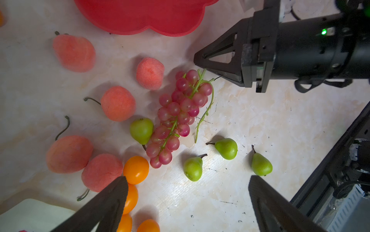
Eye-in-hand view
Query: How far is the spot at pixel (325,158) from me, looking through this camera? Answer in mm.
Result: 287 millimeters
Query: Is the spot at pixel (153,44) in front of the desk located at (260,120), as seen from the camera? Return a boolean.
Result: true
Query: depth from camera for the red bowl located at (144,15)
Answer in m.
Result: 0.208 meters
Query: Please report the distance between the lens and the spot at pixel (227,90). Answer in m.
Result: 0.239 meters
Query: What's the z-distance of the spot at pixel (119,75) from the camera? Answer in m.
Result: 0.195 meters
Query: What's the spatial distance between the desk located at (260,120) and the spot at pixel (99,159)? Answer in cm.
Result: 26.9 centimeters
